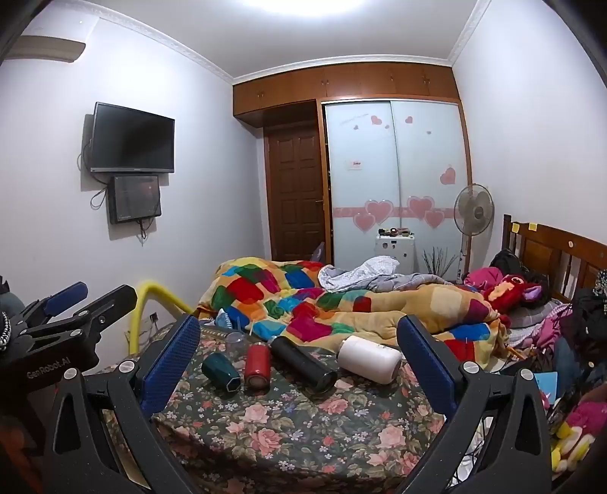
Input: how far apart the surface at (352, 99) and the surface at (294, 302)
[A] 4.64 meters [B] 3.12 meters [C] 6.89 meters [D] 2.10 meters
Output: D
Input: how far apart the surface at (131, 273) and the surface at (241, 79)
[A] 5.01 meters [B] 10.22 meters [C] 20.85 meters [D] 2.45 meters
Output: D
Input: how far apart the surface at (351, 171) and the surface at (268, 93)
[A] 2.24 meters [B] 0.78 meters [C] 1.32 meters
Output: C
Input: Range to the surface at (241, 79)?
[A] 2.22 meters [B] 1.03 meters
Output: A
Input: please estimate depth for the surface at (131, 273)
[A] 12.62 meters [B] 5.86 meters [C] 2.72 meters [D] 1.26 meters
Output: D
